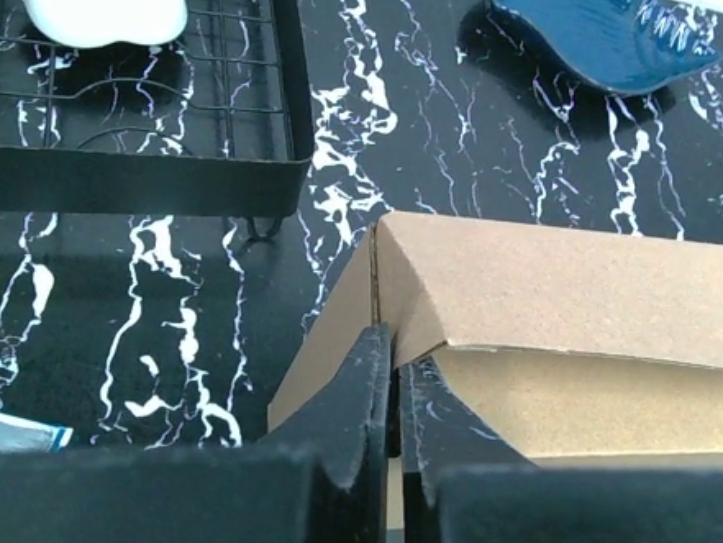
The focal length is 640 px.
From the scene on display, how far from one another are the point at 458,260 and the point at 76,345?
22.3 centimetres

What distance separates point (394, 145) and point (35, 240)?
214 mm

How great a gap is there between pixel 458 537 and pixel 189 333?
11.97 inches

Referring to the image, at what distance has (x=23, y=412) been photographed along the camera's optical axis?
0.953 feet

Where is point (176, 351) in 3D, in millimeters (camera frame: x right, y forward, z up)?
(-90, 320, -39)

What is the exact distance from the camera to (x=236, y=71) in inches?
16.04

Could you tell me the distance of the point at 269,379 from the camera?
0.326 metres

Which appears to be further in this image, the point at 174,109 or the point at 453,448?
the point at 174,109

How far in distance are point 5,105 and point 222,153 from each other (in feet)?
0.374

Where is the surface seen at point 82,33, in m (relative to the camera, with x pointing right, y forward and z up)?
(-0.147, 0.347, 0.126)

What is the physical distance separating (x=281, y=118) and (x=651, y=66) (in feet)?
1.055

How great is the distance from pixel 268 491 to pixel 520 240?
0.148m

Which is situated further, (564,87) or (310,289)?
(564,87)

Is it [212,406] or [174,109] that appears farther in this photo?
[174,109]

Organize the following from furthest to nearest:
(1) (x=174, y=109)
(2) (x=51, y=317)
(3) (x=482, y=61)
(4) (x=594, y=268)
(3) (x=482, y=61) → (1) (x=174, y=109) → (2) (x=51, y=317) → (4) (x=594, y=268)

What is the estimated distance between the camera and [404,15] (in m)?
0.474

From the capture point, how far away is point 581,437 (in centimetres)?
16.7

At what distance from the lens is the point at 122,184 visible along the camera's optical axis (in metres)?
0.293

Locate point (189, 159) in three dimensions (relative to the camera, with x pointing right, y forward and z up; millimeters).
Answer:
(-74, 282, 48)

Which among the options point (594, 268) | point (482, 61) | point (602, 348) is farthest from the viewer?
point (482, 61)

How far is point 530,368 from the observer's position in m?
0.170

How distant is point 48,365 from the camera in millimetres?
302

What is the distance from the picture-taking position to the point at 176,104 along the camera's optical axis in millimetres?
384
